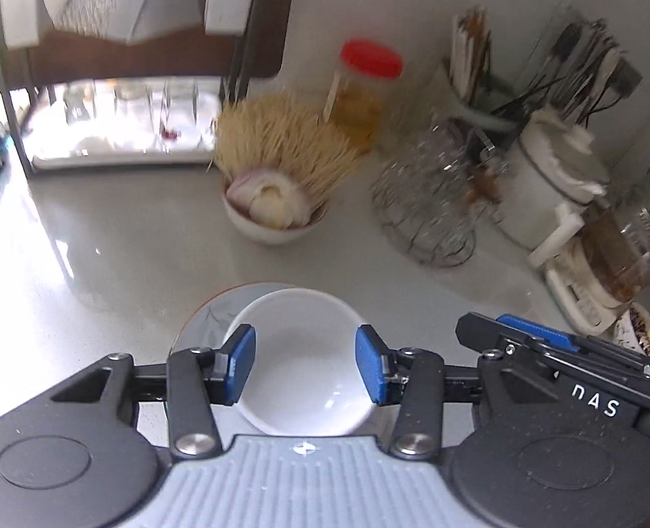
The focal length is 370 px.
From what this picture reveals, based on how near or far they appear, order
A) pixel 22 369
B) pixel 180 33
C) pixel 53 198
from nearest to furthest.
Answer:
pixel 22 369, pixel 180 33, pixel 53 198

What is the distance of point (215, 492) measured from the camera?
48 millimetres

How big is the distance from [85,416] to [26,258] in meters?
0.387

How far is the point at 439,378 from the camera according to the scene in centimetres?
9.1

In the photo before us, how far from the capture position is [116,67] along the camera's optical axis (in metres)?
0.365

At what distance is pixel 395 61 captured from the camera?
473mm

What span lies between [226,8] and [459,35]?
323 mm

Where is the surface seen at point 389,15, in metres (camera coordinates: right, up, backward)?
(0.104, 0.374, -0.472)

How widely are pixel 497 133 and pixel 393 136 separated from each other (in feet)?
0.615

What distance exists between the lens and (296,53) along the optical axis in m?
0.505

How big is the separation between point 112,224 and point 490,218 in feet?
1.894

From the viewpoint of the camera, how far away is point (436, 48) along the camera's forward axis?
530 mm

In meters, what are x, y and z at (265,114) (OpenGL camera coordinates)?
(-0.063, 0.159, -0.375)

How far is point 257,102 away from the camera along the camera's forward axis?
1.234 ft

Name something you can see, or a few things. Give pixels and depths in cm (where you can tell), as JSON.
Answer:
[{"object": "white bowl", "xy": [307, 333], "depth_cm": 31.2}, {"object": "white pot", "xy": [551, 183], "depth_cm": 48.4}, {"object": "wire holder", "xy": [427, 193]}, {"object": "red-lidded jar", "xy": [365, 84], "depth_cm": 48.2}, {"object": "grey plate", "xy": [203, 328], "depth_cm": 30.7}, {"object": "dish rack", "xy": [123, 59], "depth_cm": 35.8}]

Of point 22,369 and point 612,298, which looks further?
point 612,298

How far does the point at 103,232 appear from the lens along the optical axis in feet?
1.219

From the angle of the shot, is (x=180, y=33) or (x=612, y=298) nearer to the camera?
(x=180, y=33)
